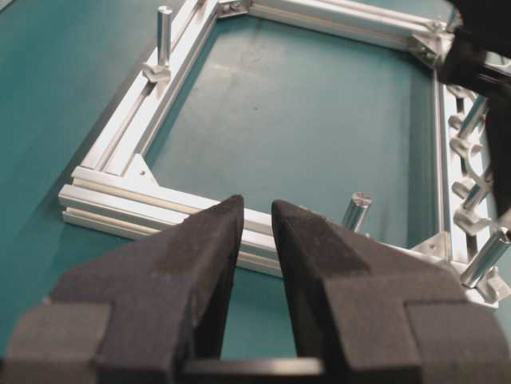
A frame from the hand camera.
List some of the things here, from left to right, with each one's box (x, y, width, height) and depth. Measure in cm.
- aluminum profile frame: [59, 0, 430, 276], 36.2 cm
- silver metal clip: [142, 6, 30, 77], 44.2 cm
- silver metal rod: [157, 6, 15, 61], 41.4 cm
- silver metal rod: [343, 192, 29, 40], 30.8 cm
- silver metal clip: [450, 96, 38, 63], 43.4 cm
- silver metal rod: [458, 96, 30, 43], 41.3 cm
- silver metal rod: [461, 227, 50, 61], 29.9 cm

